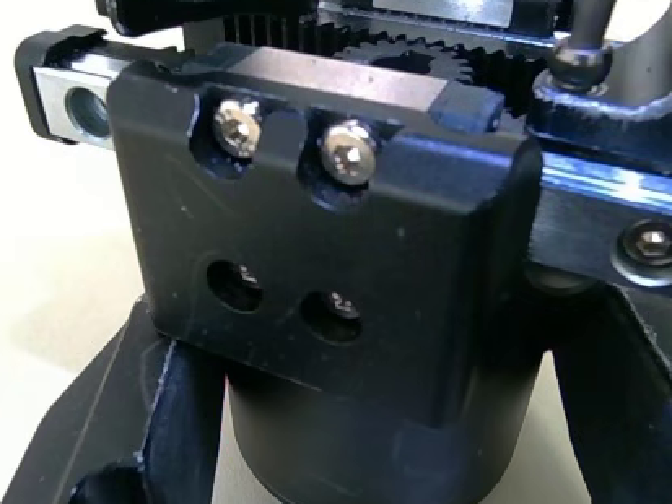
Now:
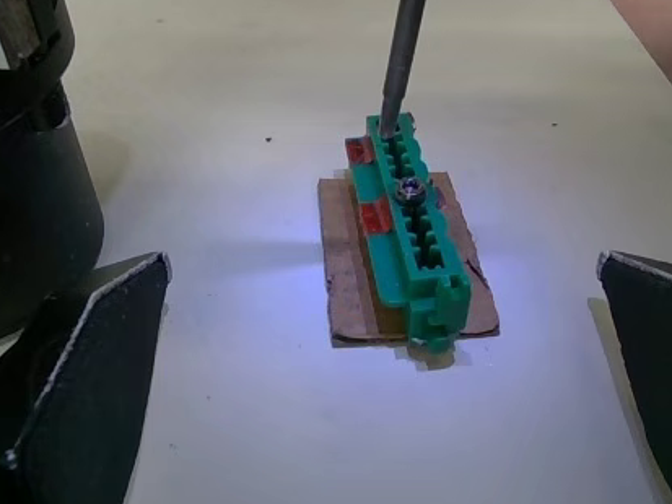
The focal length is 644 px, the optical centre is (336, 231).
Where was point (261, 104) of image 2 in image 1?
hidden
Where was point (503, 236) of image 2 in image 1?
out of view
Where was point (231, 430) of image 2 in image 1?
out of view
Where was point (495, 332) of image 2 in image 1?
out of view
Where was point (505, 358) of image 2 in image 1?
out of view
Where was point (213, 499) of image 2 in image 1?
out of view
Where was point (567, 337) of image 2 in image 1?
out of view
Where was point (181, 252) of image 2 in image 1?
hidden
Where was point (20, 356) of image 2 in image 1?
on the gripper
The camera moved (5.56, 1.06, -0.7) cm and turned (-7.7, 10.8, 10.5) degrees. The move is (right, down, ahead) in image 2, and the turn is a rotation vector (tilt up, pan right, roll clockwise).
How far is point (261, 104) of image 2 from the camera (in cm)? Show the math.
In image 1: hidden, so can't triangulate
Depth by eye ≈ 15.3 cm
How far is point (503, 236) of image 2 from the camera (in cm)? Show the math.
In image 1: out of view, so can't triangulate
Depth by eye ≈ 12.1 cm
